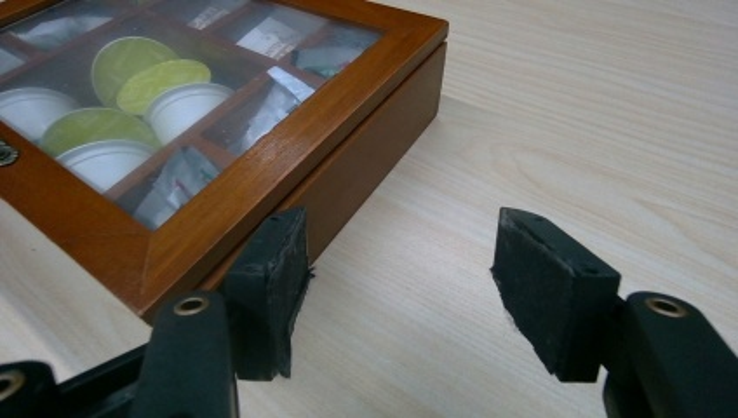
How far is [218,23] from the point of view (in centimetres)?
23.3

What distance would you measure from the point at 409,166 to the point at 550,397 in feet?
0.439

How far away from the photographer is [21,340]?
17.2 centimetres

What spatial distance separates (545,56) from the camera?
0.284 metres

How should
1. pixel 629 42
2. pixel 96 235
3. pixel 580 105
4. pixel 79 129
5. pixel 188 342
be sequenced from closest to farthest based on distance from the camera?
pixel 188 342 < pixel 96 235 < pixel 79 129 < pixel 580 105 < pixel 629 42

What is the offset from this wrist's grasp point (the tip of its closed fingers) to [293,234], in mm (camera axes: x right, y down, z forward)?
(-26, -3, -26)

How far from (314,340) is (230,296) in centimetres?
10.4

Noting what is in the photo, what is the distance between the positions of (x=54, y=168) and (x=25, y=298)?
8.3cm

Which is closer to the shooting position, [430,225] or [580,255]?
[580,255]

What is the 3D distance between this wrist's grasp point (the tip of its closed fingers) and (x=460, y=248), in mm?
87

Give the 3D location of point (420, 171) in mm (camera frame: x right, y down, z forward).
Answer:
(31, -22, 221)

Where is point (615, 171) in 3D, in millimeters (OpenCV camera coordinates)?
(142, -22, 215)

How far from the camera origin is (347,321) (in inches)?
6.70

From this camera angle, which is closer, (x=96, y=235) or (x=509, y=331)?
(x=96, y=235)

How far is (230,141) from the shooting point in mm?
166

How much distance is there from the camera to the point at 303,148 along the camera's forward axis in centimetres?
14.6

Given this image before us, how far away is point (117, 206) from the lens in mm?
134

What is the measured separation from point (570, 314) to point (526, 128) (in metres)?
0.194

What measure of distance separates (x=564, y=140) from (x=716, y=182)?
3.15 inches

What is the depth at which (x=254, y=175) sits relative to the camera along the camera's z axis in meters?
0.140

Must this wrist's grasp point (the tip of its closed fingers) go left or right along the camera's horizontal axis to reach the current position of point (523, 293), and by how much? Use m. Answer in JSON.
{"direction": "right", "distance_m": 0.026}

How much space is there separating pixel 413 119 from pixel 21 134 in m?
0.183

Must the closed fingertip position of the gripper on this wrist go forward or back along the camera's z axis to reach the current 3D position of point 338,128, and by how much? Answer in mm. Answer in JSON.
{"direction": "forward", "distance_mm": 42}

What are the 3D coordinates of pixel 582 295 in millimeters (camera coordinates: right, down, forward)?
(39, 15, 68)

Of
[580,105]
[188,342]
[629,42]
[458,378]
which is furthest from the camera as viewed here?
[629,42]

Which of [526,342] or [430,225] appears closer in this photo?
[526,342]

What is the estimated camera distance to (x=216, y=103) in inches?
7.30
